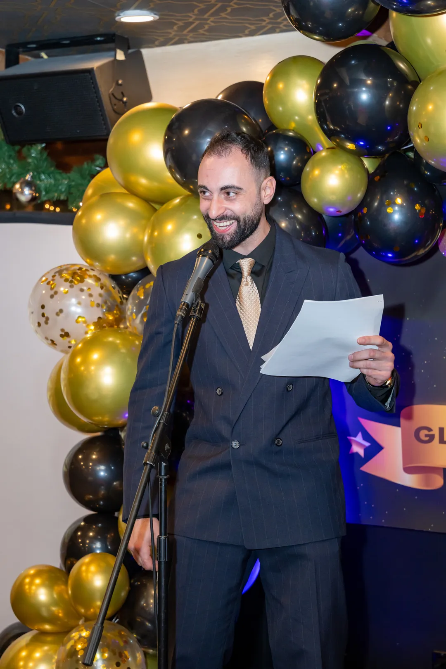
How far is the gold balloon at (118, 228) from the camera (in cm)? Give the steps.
Opposite edges: (75, 215), (153, 215)
Actual size ≈ 27.9 cm
Size in the image = 153 - 75 = 78 px
Focal length ≈ 690 px
Depth = focal length × actual size / size in the image = 690 × 27.9 / 78 = 246.8 cm
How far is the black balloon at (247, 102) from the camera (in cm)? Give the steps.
Opposite edges: (223, 89), (272, 125)
Actual size ≈ 20.9 cm
Size in the image = √((272 - 223)² + (125 - 89)²) = 61 px
Depth = focal length × actual size / size in the image = 690 × 20.9 / 61 = 236.4 cm
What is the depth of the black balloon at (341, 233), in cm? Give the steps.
Opposite edges: (341, 216), (345, 253)
Actual size ≈ 12.9 cm
Size in the image = √((345 - 341)² + (253 - 216)²) = 37 px
Depth = focal length × actual size / size in the image = 690 × 12.9 / 37 = 240.6 cm
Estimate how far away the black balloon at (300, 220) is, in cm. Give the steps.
Opposite edges: (275, 192), (325, 246)
Actual size ≈ 23.2 cm
Size in the image = √((325 - 275)² + (246 - 192)²) = 74 px
Depth = focal length × actual size / size in the image = 690 × 23.2 / 74 = 216.3 cm
